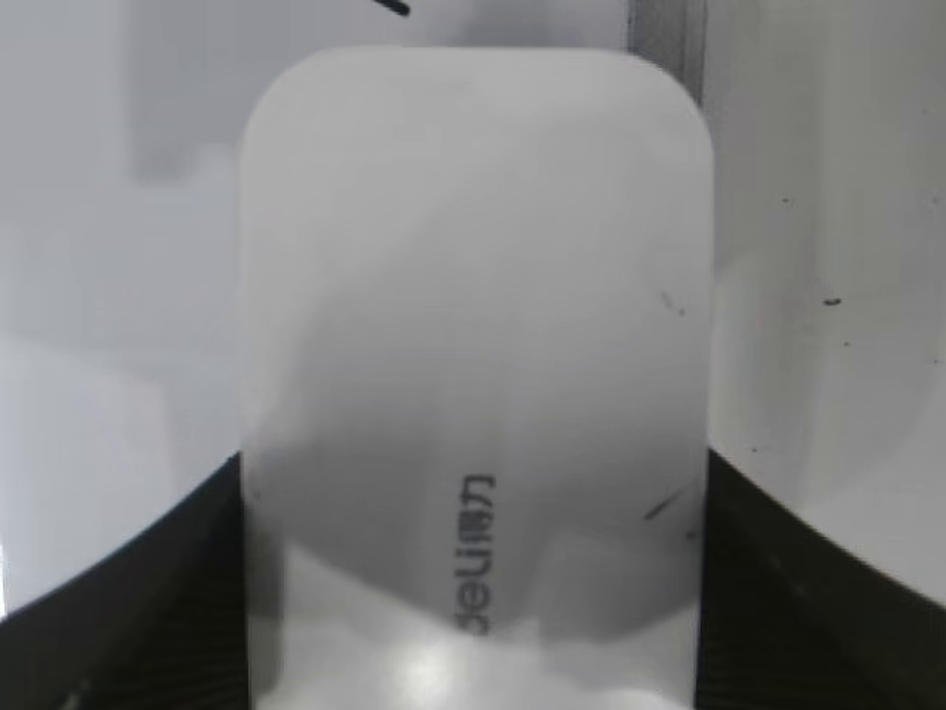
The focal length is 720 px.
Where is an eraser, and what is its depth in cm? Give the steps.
Pixel: (473, 370)
Opposite edges: (244, 379), (707, 379)
Size in pixels = 707 - 244 = 463 px
Physical size ~ 6.0 cm
Distance = focal length * physical size / size in pixels = 720 * 6.0 / 463 = 9.3 cm
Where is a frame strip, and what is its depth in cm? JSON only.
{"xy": [664, 22], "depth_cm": 13.3}
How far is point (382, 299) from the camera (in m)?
0.093
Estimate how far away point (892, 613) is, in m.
0.070
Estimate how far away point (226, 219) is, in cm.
13.7
